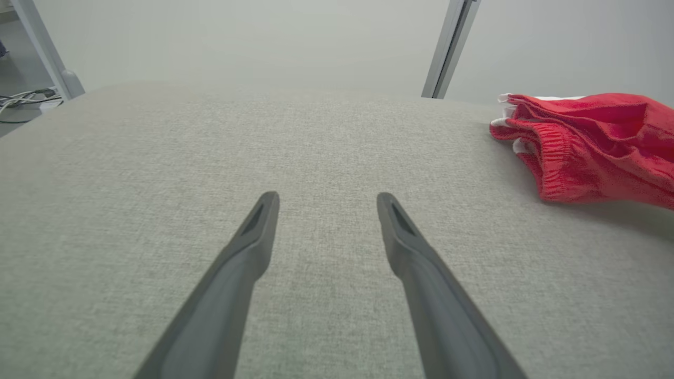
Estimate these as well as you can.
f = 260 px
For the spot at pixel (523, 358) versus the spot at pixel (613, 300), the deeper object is the spot at pixel (613, 300).
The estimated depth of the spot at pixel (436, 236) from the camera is 17.5 cm.
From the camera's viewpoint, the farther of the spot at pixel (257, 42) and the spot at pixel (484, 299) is the spot at pixel (257, 42).
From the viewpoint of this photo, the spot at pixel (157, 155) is 22.4 cm away.
